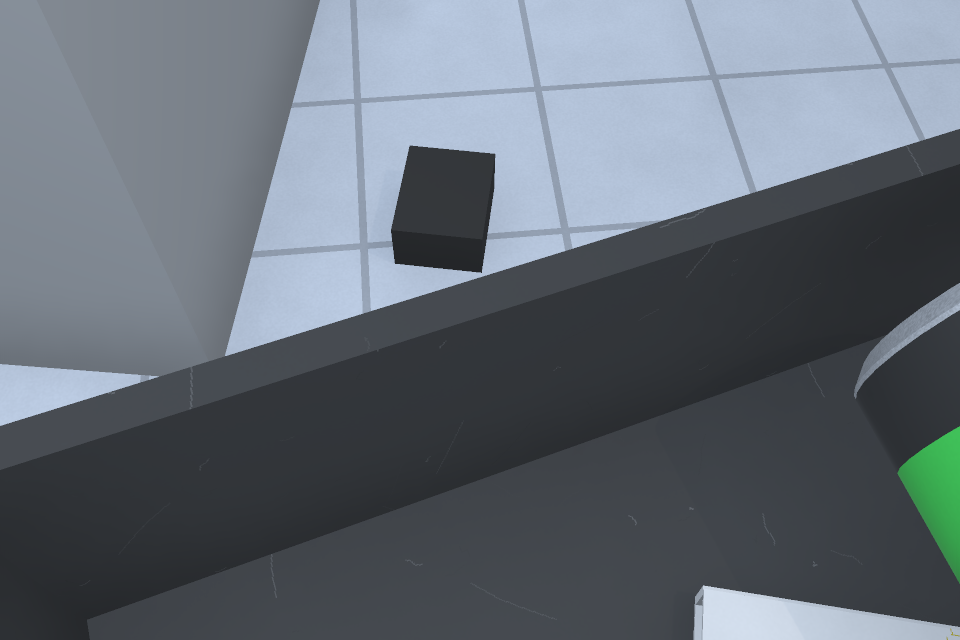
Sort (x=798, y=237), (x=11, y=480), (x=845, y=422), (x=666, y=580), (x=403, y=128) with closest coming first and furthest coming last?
(x=11, y=480) → (x=798, y=237) → (x=666, y=580) → (x=845, y=422) → (x=403, y=128)

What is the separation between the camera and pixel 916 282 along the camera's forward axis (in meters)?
0.221

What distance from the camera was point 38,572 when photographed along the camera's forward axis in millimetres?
176

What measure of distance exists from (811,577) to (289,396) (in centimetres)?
12.7

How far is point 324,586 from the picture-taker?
8.13 inches

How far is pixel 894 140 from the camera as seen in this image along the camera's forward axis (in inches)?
11.21

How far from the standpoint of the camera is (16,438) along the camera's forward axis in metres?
0.147

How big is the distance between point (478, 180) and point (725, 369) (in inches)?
3.33

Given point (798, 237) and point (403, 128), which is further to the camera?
point (403, 128)

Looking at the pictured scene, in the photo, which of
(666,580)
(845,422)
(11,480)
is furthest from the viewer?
(845,422)

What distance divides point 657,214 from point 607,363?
8.8 cm

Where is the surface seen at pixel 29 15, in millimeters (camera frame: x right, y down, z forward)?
(-69, -46, 141)

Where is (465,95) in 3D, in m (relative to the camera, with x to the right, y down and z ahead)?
(-0.005, -0.071, 0.294)

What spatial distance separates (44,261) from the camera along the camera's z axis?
198mm

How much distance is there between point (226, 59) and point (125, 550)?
11.8 centimetres

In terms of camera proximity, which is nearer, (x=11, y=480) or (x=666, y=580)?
(x=11, y=480)

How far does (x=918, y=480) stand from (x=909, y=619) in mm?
44

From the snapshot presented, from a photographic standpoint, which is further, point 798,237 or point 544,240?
point 544,240

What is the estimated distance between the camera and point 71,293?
0.208 metres

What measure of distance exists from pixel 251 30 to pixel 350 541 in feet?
0.441

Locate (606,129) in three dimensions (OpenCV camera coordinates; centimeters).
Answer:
(3.9, -5.9, 28.6)

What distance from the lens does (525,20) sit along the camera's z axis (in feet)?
1.027

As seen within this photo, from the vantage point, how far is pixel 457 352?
167mm
